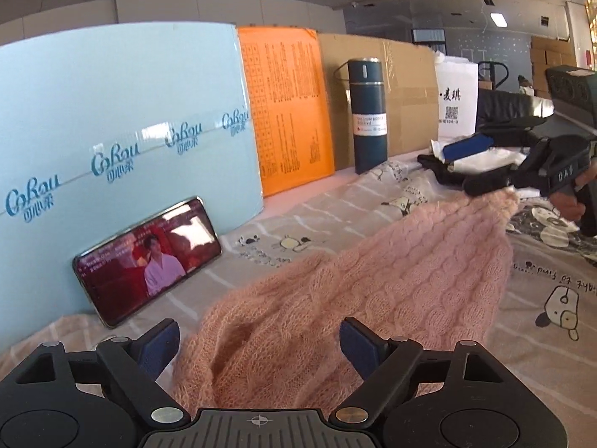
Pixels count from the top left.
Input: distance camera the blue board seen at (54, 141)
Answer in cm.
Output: around 22 cm
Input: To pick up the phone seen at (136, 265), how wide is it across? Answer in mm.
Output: around 73 mm
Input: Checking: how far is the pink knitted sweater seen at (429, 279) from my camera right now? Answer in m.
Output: around 0.23 m
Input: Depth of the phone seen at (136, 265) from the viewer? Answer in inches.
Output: around 11 in
